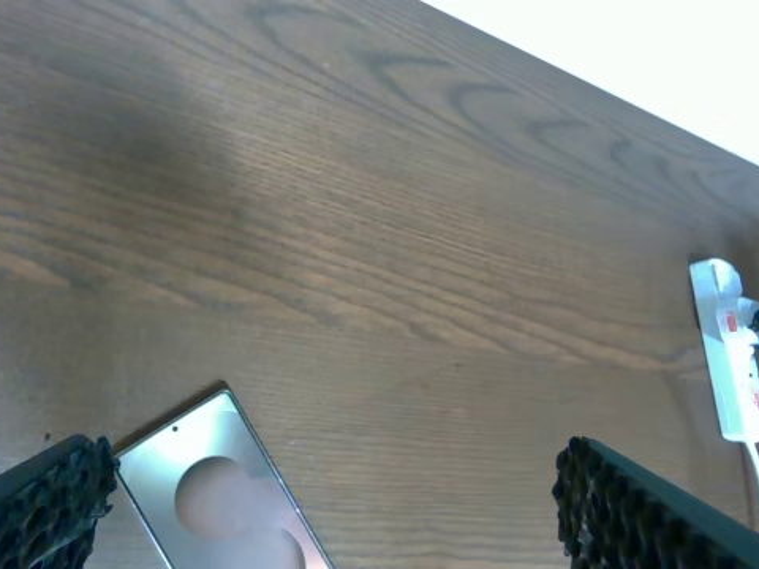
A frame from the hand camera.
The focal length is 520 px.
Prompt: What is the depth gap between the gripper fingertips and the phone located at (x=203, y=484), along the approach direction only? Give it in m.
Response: 0.151 meters

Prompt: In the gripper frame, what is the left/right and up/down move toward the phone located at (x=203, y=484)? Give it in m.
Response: left by 0.079 meters / down by 0.169 meters

